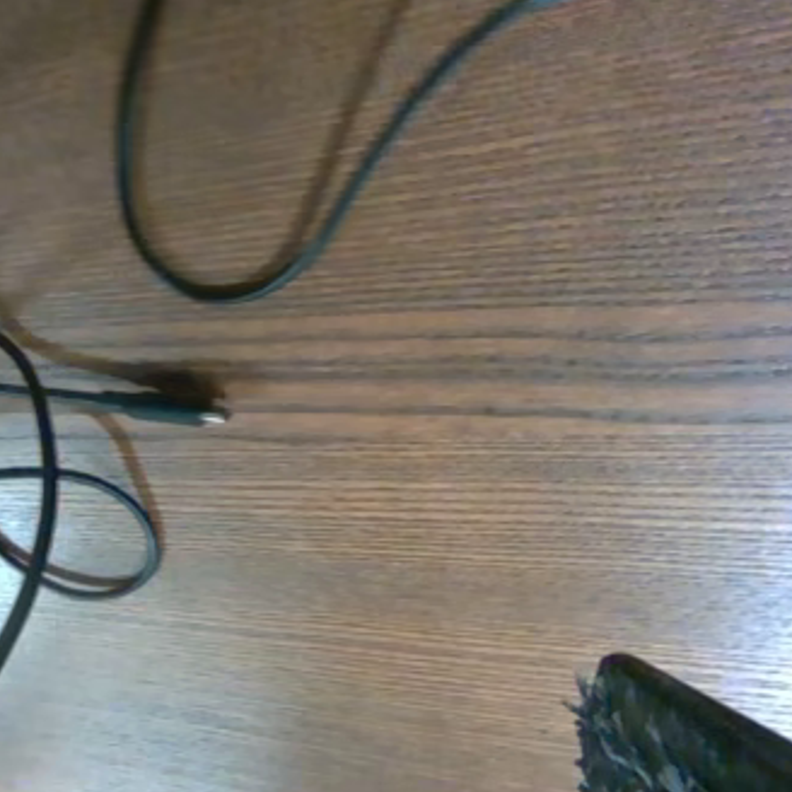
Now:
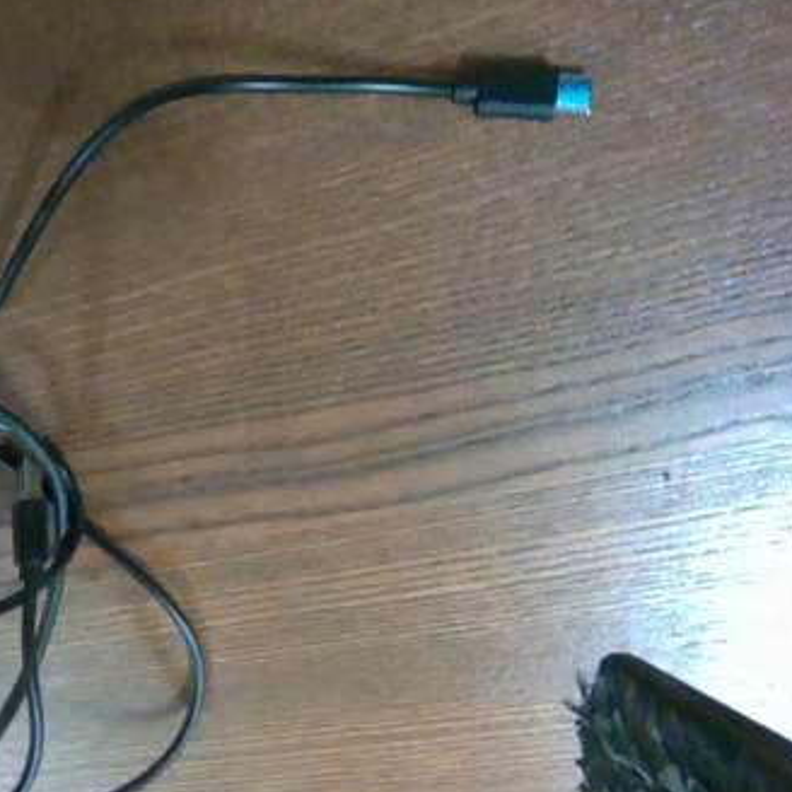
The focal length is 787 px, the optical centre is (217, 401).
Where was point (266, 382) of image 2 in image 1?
[616, 265]
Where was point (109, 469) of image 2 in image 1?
[409, 336]
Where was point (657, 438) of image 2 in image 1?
out of view
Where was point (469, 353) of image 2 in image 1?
out of view
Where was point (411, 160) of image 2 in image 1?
out of view
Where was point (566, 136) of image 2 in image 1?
out of view
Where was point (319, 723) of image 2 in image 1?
[571, 640]
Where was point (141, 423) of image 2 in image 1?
[456, 292]
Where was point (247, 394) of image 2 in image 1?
[589, 276]
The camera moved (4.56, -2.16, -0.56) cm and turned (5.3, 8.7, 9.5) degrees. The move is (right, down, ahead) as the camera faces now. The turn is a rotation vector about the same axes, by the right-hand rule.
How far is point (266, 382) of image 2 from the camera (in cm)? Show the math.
Same point in image 1: (616, 265)
Lens distortion: small
Without the rotation = (616, 265) rotated by (-5.3, -8.7, -9.5) degrees = (452, 295)
Shift in x = 452 - 266 = 186 px
Pixels from centre = 452 - 217 = 235 px
Depth = (focal length * move right - pixels from centre * move ahead) / shift = (787 * 4.56 - 235 * (-0.56)) / 186 = (3588.72 - (-131.6)) / 186 = 3720.32 / 186 = 20.0 cm
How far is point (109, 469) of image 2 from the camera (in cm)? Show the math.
Same point in image 1: (409, 336)
Lens distortion: small
Without the rotation = (409, 336) rotated by (-5.3, -8.7, -9.5) degrees = (279, 389)
Shift in x = 279 - 109 = 170 px
Pixels from centre = 279 - 217 = 62 px
Depth = (focal length * move right - pixels from centre * move ahead) / shift = (787 * 4.56 - 62 * (-0.56)) / 170 = (3588.72 - (-34.72)) / 170 = 3623.44 / 170 = 21.3 cm
